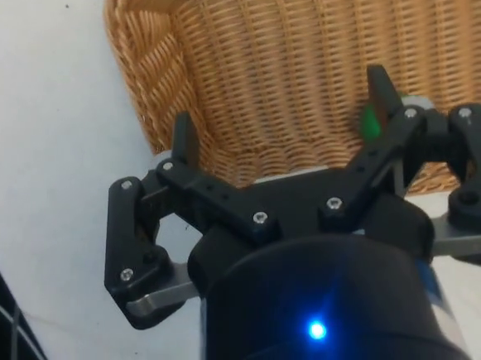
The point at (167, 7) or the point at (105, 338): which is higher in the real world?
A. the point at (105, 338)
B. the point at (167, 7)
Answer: B
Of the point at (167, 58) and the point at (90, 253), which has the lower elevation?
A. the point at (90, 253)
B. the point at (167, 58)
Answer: A
